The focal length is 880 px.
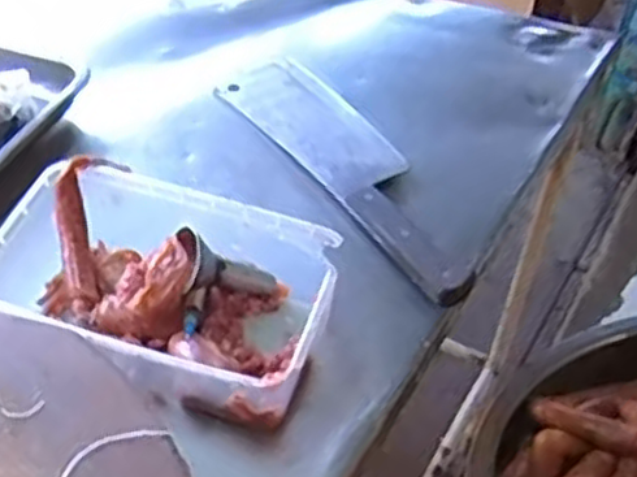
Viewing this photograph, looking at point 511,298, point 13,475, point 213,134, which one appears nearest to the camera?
point 13,475

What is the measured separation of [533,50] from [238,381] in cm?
55.4

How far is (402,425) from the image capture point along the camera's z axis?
1.40 metres

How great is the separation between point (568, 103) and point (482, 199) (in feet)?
0.49

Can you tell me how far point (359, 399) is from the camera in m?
0.65

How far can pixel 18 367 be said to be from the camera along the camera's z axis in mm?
535

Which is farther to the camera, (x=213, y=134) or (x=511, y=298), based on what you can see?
(x=511, y=298)

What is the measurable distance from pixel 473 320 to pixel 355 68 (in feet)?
1.51

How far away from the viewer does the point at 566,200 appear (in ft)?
5.94

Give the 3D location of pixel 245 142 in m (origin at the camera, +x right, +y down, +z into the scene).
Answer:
(-0.070, -0.088, 0.839)

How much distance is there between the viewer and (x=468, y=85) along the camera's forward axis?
949 millimetres

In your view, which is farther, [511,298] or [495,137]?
[511,298]

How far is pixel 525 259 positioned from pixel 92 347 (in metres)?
0.76

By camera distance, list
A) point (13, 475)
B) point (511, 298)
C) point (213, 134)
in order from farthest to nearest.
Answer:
point (511, 298), point (213, 134), point (13, 475)

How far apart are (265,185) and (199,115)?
0.12 metres

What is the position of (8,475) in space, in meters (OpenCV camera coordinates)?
(-0.178, 0.135, 0.477)

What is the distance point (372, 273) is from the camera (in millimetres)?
730

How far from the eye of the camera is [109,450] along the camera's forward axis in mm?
494

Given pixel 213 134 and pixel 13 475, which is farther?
pixel 213 134

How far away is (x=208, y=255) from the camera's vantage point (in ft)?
2.18

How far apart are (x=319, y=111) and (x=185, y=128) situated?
0.419ft

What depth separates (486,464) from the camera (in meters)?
0.79

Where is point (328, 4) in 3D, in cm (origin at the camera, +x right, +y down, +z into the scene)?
(0.6, -24.9, 101.1)
